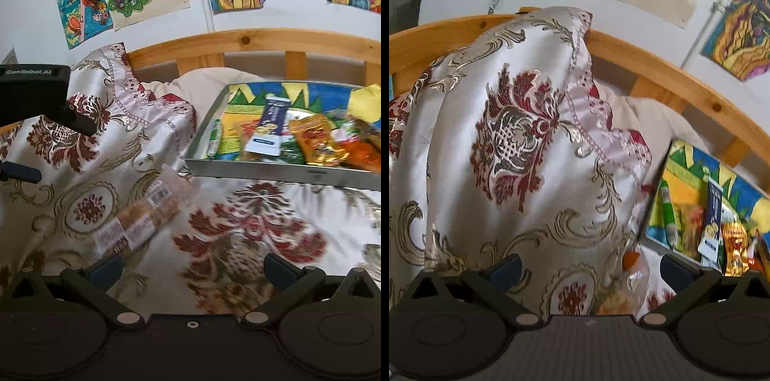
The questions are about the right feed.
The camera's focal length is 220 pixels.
### Camera distance of pixel 544,81 in cm? Format: JSON
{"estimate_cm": 24.1}

### What's the 3D distance pixel 542,159 to pixel 562,308 in cm? Format: JSON
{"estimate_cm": 17.9}

### Can you measure pixel 438,137 to the brocade pillow seen at 501,140 in cm? Format: JSON
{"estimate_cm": 7.4}

### How far does the brocade pillow seen at 501,140 lie from the point of view of this shot in cm? Format: JSON
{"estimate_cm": 20.8}

### Which one is deeper in the image, pixel 562,308 or pixel 620,248? Format: JSON
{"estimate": "pixel 620,248"}

### Which object has the greater depth, pixel 616,116 or pixel 542,159? Format: JSON
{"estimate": "pixel 616,116"}

